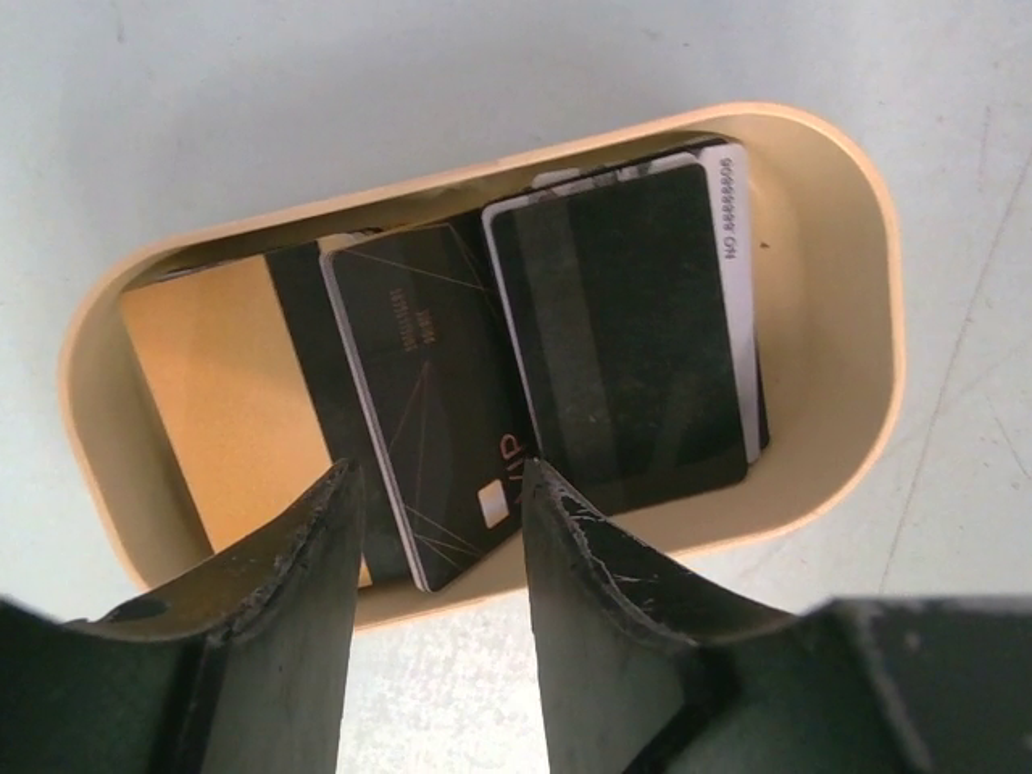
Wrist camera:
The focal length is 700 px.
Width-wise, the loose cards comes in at 6.3 cm.
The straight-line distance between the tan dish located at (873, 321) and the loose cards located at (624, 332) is 5.6 cm.
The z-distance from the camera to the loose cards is 17.5 cm.
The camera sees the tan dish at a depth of 16.0 cm.
